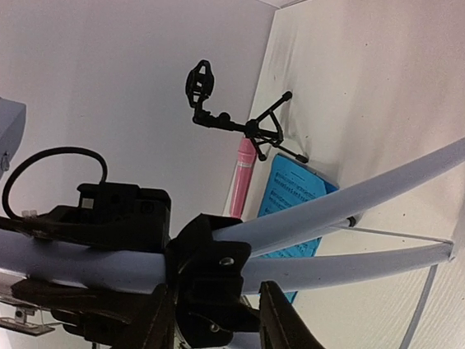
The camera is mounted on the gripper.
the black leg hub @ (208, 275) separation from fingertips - 0.4 inches.
